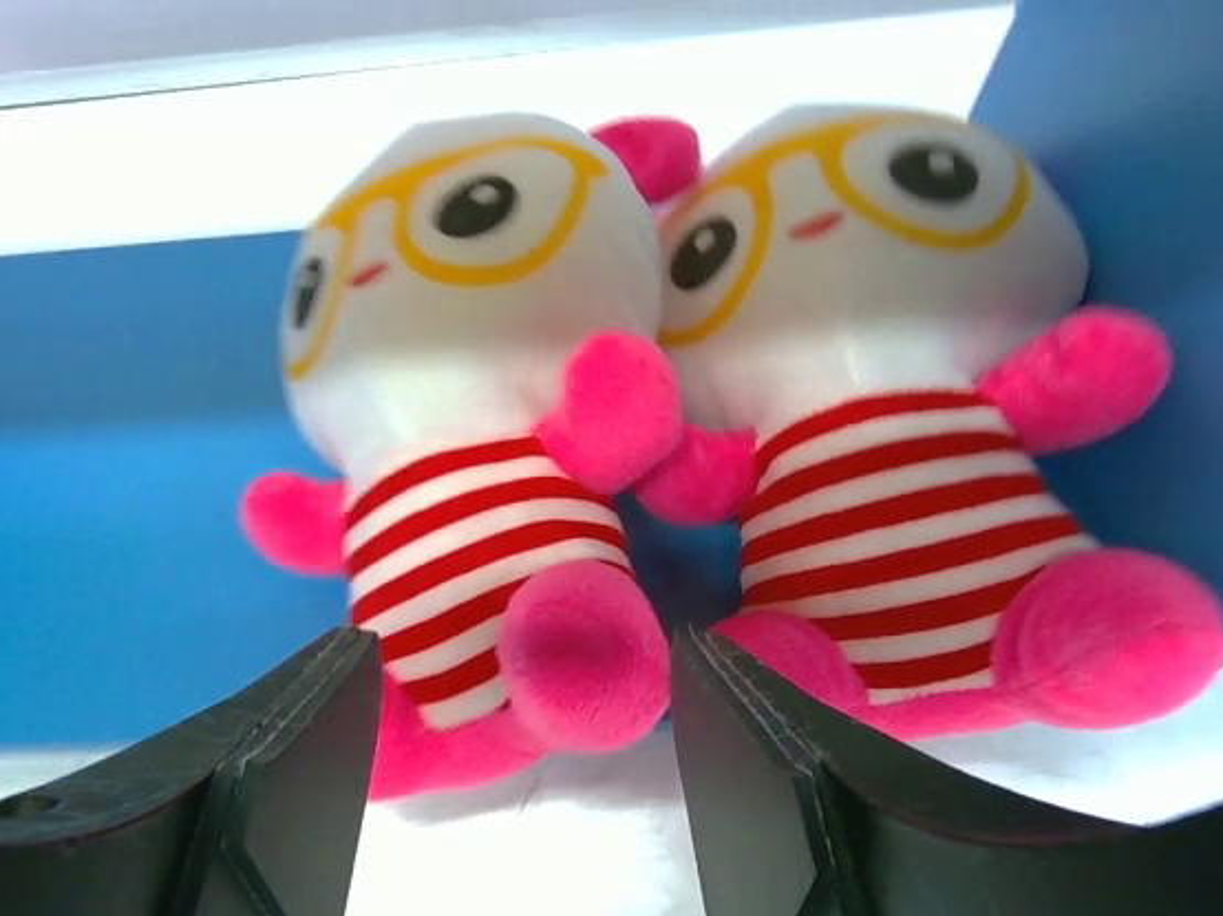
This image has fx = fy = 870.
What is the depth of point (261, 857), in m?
0.086
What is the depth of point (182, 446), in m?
0.306
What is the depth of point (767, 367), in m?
0.223
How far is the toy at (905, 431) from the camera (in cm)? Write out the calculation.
Actual size ≈ 16.5 cm
Edges: (836, 107), (970, 731)
Size in the image = sqrt((970 - 836)^2 + (731 - 107)^2) = 638 px
Depth = focal length * actual size / size in the image = 870 * 16.5 / 638 = 22.5 cm
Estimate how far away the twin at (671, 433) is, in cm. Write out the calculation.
Actual size ≈ 22.6 cm
Edges: (270, 473), (1164, 385)
Size in the image = sqrt((1164 - 270)^2 + (473 - 385)^2) = 898 px
Depth = focal length * actual size / size in the image = 870 * 22.6 / 898 = 21.9 cm
